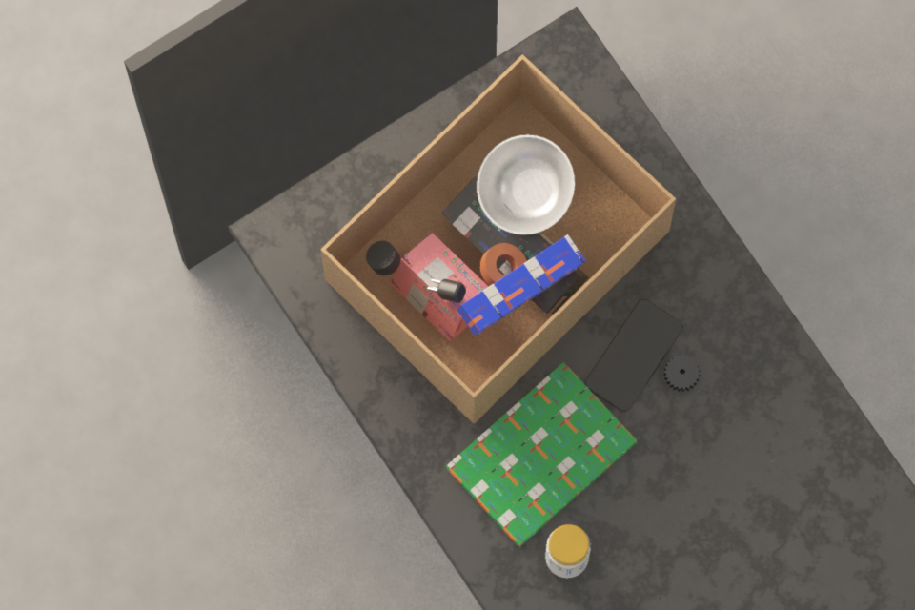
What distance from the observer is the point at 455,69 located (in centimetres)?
612.0

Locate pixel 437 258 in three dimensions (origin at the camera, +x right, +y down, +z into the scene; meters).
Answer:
(-0.029, -0.065, 5.194)

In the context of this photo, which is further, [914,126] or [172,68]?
[914,126]

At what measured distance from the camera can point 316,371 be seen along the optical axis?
617.9 centimetres

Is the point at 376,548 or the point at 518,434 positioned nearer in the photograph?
the point at 518,434

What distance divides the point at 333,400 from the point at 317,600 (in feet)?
1.116

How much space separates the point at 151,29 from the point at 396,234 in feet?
3.912

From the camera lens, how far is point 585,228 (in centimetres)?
528.7

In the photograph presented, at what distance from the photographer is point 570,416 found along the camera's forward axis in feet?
17.080

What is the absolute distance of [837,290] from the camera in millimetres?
6212

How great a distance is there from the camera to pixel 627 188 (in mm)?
5268

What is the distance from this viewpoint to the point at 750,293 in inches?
207.32

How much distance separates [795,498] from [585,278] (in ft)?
1.412

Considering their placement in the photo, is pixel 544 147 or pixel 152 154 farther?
pixel 152 154

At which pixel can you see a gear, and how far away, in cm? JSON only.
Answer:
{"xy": [684, 367], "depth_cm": 522.2}

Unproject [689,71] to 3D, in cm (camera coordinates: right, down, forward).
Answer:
(39.8, -40.0, 630.7)

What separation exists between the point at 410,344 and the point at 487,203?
0.233 m

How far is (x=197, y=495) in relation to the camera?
241.26 inches

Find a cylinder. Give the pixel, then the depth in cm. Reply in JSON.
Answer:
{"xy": [383, 257], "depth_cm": 516.7}
